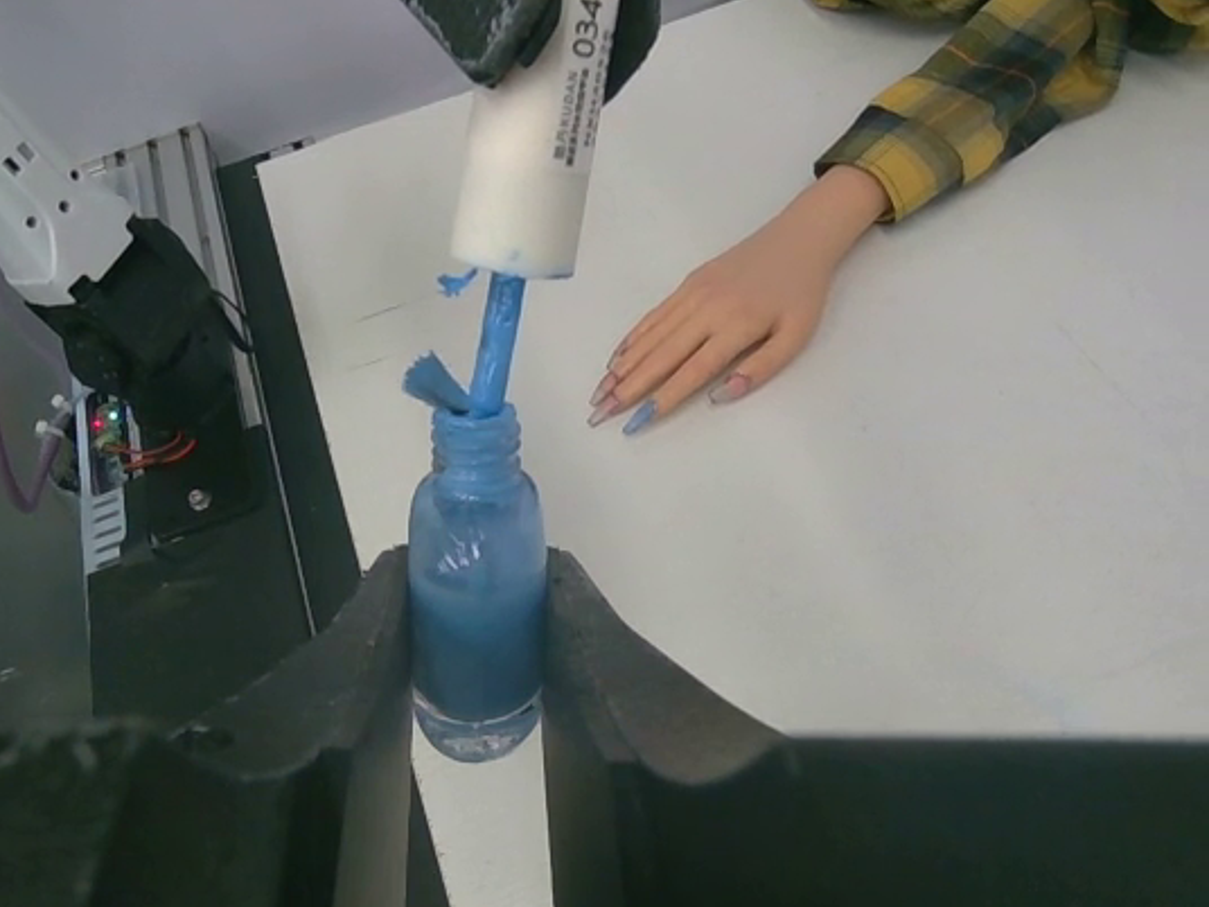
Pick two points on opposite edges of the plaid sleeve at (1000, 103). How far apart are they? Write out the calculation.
Actual size ≈ 8.9 cm
Edges: (947, 44), (1033, 140)
Size in pixels = sqrt((1033 - 947)^2 + (140 - 44)^2) = 129 px
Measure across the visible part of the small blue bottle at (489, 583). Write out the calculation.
Actual size ≈ 1.9 cm
Edges: (409, 583), (544, 583)
Size in pixels = 544 - 409 = 135 px
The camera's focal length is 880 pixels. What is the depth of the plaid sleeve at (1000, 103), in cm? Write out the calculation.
Distance from the camera = focal length * actual size / size in pixels = 880 * 8.9 / 129 = 60.7 cm
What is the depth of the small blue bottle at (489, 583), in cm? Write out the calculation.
Distance from the camera = focal length * actual size / size in pixels = 880 * 1.9 / 135 = 12.4 cm
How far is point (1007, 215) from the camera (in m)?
0.58
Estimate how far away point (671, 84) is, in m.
0.70
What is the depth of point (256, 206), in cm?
71.0
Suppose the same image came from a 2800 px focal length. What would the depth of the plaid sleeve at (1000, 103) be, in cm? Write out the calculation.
Distance from the camera = focal length * actual size / size in pixels = 2800 * 8.9 / 129 = 193.2 cm
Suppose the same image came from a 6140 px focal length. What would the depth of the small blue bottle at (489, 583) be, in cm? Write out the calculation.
Distance from the camera = focal length * actual size / size in pixels = 6140 * 1.9 / 135 = 86.4 cm
